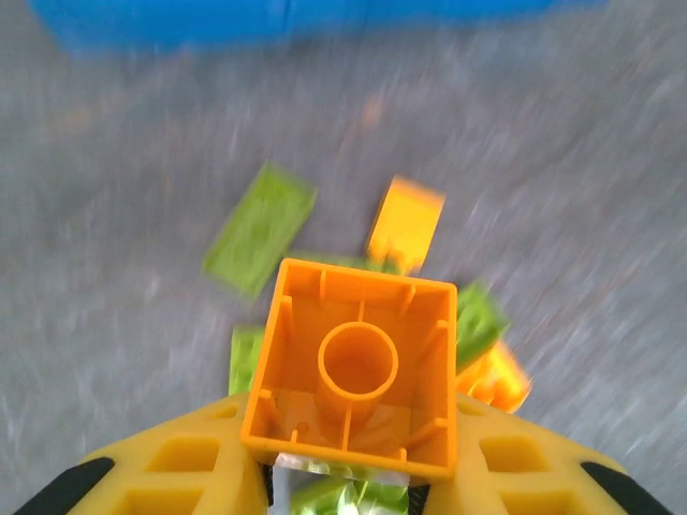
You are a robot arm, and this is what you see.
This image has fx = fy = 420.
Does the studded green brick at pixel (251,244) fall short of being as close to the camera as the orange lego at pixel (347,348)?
yes
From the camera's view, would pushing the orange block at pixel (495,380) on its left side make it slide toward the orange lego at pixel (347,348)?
no
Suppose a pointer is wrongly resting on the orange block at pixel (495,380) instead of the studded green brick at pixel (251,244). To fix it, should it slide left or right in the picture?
left
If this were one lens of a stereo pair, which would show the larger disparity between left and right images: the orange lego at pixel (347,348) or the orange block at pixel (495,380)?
the orange lego
